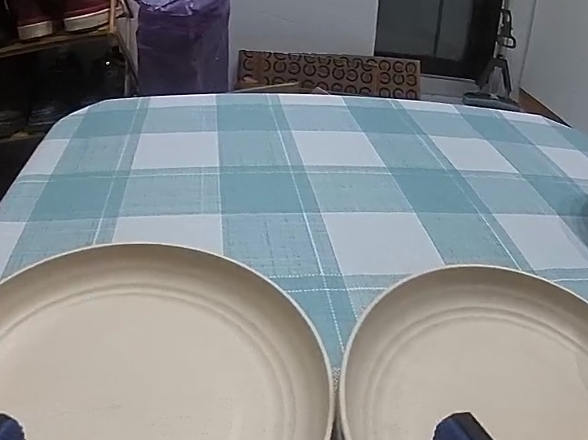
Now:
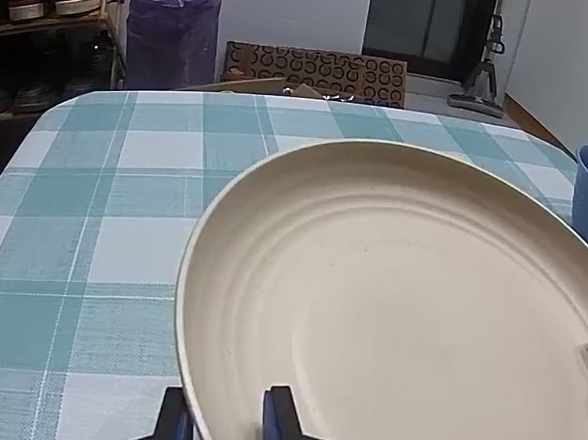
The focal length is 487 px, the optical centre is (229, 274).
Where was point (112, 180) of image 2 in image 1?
[126, 182]
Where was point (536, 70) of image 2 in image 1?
[549, 61]
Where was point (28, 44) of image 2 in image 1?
[39, 63]
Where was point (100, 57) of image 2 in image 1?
[112, 73]
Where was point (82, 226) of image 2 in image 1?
[97, 227]
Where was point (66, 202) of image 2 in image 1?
[80, 205]
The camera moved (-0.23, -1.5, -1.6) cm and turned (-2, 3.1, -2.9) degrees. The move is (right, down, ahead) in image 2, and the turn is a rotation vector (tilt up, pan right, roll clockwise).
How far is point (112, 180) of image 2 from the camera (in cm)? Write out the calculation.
Same point in image 1: (126, 182)
Lens distortion: small
With the camera's turn undone = (126, 182) rotated by (2, -3.1, 2.9) degrees = (103, 157)
Shift in y = 157 - 180 = -23 px
Pixels from centre = 157 - 274 = -117 px
Depth = (focal length * move down - pixels from centre * move ahead) / shift = (487 * (-1.5) - (-117) * (-1.6)) / (-23) = (-730.5 - 187.2) / (-23) = -917.7 / (-23) = 39.9 cm
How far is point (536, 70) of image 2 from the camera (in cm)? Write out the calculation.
Same point in image 1: (549, 61)
Lens distortion: too large to triangulate
Depth by eye: about 162.7 cm
